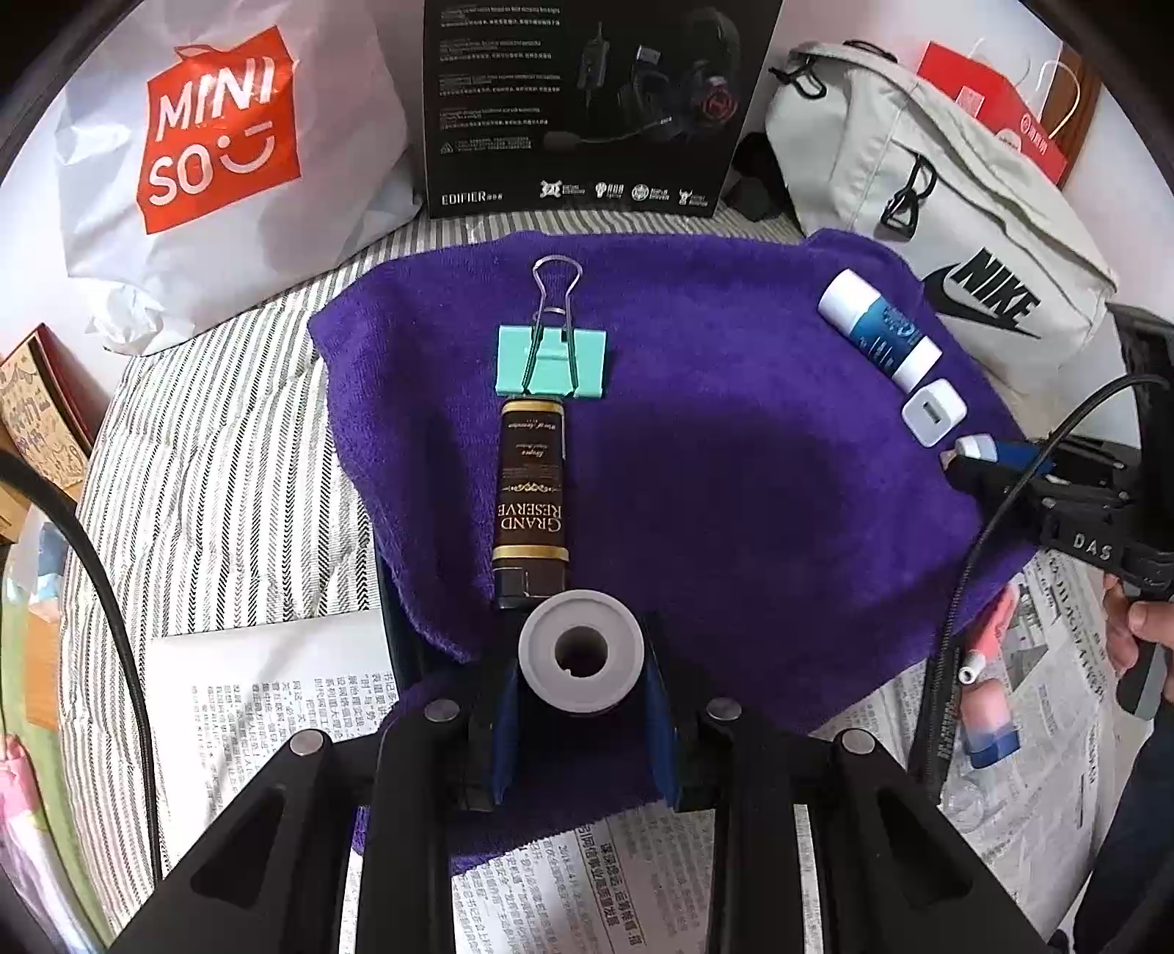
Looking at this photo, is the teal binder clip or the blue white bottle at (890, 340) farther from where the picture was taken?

the blue white bottle

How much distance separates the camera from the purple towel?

roughly 166 millimetres

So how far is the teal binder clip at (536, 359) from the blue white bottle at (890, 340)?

roughly 193 millimetres

